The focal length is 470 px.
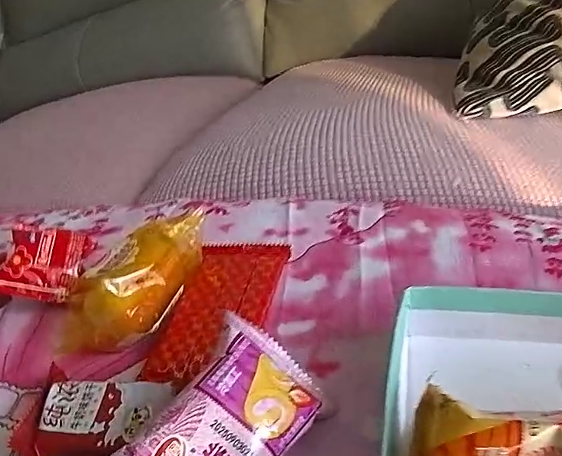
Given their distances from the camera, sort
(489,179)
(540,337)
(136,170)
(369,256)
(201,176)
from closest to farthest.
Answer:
1. (540,337)
2. (369,256)
3. (489,179)
4. (201,176)
5. (136,170)

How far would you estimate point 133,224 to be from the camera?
38.4cm

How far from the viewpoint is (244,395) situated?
170 mm

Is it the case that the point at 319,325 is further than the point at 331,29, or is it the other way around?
the point at 331,29

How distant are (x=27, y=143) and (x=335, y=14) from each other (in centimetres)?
60.4

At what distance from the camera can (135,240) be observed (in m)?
0.278

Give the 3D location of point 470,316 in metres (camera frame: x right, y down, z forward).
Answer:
(0.096, 0.040, 0.222)

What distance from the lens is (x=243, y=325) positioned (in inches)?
7.85

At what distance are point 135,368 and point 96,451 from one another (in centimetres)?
7.2

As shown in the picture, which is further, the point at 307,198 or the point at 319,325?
the point at 307,198

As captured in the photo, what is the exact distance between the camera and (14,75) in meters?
1.070

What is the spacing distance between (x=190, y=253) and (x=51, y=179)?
39.4 centimetres

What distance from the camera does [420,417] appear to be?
15.8 cm

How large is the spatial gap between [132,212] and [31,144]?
46.2 centimetres

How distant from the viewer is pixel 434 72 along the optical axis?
0.649 metres

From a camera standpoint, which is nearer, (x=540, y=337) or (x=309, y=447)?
(x=309, y=447)

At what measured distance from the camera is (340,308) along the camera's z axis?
0.262 metres

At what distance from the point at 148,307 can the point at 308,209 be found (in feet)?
0.519

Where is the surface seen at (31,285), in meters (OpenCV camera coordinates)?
(-0.164, 0.031, 0.280)

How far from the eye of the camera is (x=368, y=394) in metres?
0.208

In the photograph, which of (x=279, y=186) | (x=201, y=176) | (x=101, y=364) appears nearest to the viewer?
(x=101, y=364)

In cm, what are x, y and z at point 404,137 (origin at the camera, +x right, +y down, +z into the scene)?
(11.9, -9.2, 44.3)

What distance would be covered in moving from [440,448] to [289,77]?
0.735 meters
